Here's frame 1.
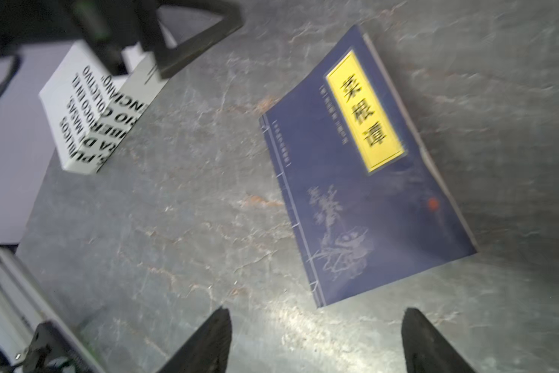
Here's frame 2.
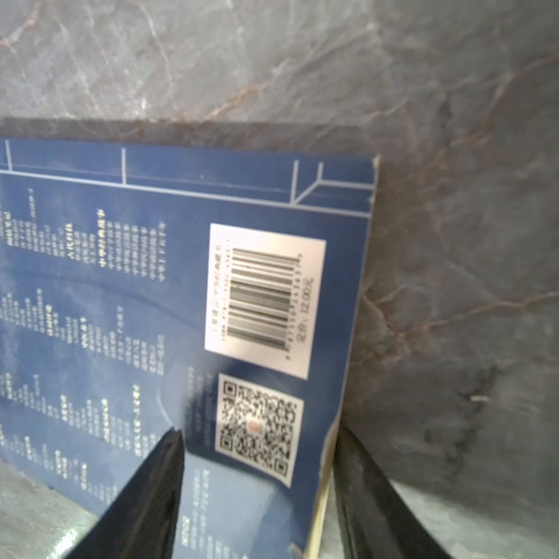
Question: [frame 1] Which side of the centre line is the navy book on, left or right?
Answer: right

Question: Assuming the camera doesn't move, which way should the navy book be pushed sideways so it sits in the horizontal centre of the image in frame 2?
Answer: right

